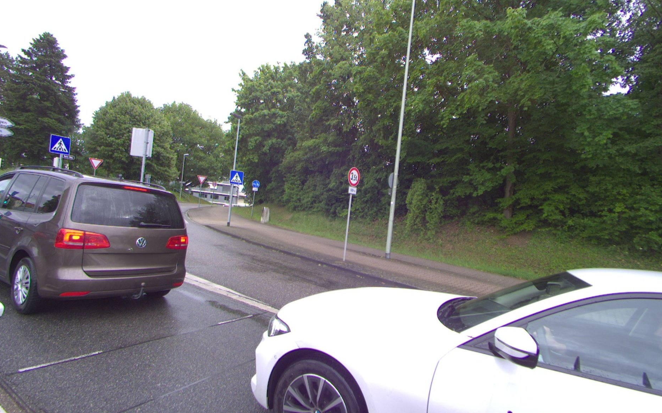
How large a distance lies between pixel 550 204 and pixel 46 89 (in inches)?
2359

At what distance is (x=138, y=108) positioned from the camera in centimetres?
5266

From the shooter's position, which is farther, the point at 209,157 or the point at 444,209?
the point at 209,157

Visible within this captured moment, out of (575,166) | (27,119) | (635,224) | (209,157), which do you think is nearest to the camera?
(635,224)

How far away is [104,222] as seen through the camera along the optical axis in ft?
12.6

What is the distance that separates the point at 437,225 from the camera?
17034mm

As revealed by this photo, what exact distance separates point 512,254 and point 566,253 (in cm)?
192

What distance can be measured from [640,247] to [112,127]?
57878mm

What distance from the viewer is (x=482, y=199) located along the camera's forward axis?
1726 cm

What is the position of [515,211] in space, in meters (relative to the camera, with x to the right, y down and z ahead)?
(8.57, 0.23, 16.20)

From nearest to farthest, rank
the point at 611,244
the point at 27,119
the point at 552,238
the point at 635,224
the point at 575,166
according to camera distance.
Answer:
the point at 635,224
the point at 611,244
the point at 552,238
the point at 575,166
the point at 27,119

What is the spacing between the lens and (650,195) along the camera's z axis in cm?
1193

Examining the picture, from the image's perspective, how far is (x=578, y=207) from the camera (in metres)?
14.8

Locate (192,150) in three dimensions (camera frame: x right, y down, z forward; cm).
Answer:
(-2823, -1102, 7148)

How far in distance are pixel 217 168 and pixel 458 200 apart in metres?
61.9

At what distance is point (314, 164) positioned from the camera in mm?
28548

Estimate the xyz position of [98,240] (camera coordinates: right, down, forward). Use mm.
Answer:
(-2577, 368, 3855)

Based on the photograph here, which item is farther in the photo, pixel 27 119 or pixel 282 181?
pixel 27 119

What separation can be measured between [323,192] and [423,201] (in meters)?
7.97

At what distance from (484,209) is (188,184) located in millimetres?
73640

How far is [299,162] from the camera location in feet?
90.6

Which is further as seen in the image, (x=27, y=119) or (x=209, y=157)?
(x=209, y=157)

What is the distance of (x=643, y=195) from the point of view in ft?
42.6
